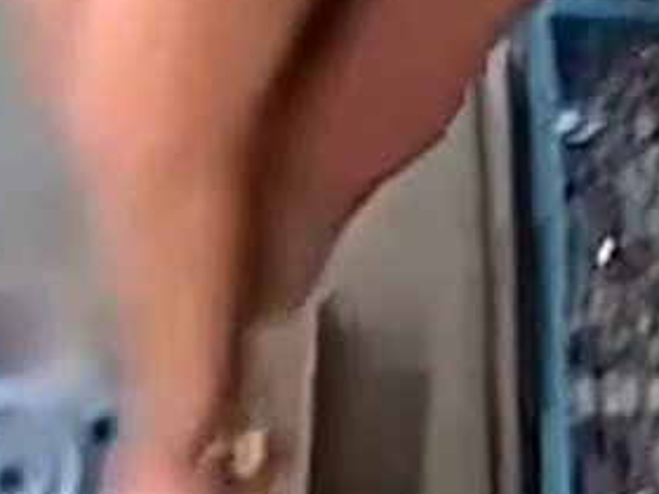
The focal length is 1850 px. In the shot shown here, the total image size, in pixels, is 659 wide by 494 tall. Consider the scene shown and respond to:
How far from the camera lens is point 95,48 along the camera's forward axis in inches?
7.22

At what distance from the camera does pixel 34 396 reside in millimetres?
274

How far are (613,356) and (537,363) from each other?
14 millimetres

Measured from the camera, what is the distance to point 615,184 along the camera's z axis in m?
0.333

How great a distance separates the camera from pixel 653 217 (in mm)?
333

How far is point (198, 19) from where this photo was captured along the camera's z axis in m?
0.182

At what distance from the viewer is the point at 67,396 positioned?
0.894 feet

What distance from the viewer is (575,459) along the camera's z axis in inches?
12.70

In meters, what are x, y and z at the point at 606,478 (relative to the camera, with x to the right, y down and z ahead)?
(0.048, 0.041, 0.323)

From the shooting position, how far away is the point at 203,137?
0.613ft

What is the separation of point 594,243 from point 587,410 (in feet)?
0.099

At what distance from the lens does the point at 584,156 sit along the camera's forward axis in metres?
0.332

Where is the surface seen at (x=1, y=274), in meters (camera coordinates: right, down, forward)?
(-0.051, 0.004, 0.299)

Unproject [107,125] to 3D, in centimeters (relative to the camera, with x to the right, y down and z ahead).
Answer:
(-2.2, -1.2, 18.4)

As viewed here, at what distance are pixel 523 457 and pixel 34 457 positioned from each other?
9.1 centimetres
